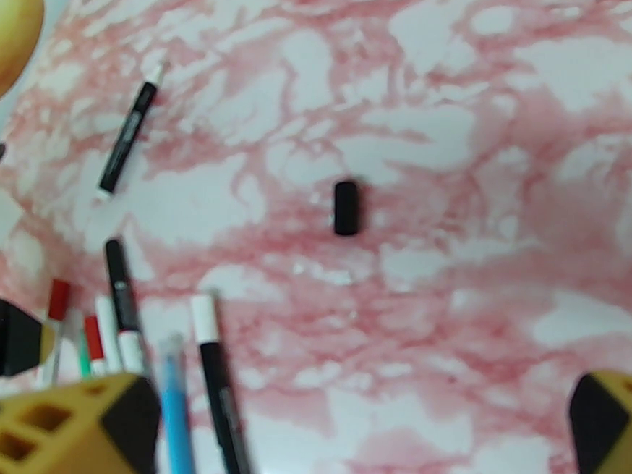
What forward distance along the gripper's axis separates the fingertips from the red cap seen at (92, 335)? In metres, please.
0.163 metres.
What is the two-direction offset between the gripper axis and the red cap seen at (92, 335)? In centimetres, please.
21.2 centimetres left; 16.7 centimetres down.
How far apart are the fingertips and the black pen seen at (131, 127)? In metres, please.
0.367 metres.
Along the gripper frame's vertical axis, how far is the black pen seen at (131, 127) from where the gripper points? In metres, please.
0.052 metres down.
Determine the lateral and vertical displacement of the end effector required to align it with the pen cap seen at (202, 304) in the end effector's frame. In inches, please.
4.2 inches left; 4.7 inches down.
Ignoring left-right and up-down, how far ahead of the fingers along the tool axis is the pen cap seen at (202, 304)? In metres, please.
0.162 metres.
